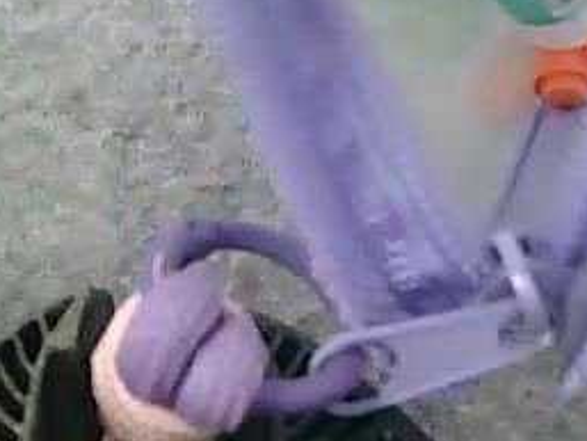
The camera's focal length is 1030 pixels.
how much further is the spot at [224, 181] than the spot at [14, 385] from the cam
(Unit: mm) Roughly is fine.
148
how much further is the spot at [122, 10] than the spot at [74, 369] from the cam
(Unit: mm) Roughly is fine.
172
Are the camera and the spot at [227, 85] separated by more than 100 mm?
yes
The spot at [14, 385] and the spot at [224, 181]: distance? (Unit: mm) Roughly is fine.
151
